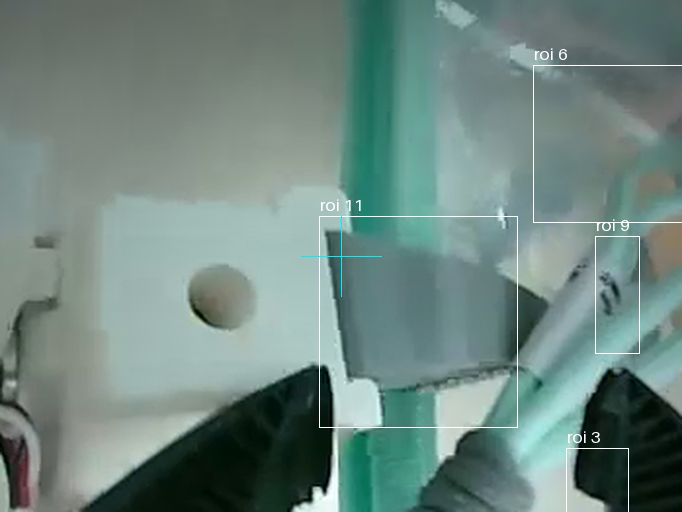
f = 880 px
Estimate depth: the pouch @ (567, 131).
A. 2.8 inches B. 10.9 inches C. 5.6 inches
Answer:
B.
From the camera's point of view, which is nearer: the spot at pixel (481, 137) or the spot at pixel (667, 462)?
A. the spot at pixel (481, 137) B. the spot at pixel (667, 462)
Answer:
B.
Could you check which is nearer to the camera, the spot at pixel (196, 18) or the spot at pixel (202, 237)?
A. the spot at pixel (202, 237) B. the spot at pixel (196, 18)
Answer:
A.
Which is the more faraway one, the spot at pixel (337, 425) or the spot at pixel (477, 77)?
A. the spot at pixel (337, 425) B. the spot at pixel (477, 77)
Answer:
B.
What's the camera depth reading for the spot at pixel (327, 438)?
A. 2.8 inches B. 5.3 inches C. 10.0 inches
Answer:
B.
